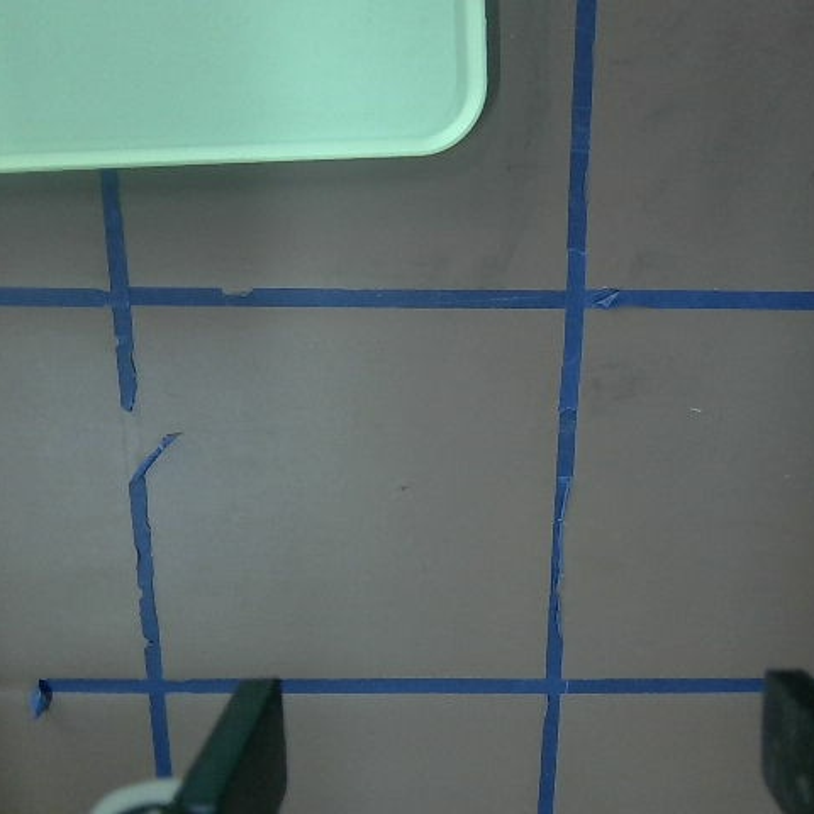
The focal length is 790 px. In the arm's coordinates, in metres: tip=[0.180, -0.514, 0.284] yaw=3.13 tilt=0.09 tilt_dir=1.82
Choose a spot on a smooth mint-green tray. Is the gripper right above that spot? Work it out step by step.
Smooth mint-green tray: at (24, 83)
Going straight down, the gripper lands at: (473, 418)
Error right in the image ≈ -0.220 m
Error up in the image ≈ 0.178 m
Image right, in the arm's axes = (cos(yaw), sin(yaw)) = (cos(3.13), sin(3.13)) = (-1.000, 0.012)
Image up, in the arm's axes = (-sin(yaw), cos(yaw)) = (-0.012, -1.000)
Move = error right · image right + error up · image up = -0.220 · (-1.000, 0.012) + 0.178 · (-0.012, -1.000) = (0.218, -0.181) m
Goal = tip + move = (0.180, -0.514) + (0.218, -0.181) = (0.398, -0.695) m
Distance to move = √(0.218² + (-0.181)²) = 0.283 m
Lined up (within 0.02 m)? 0.283 ≥ 0.02, so no
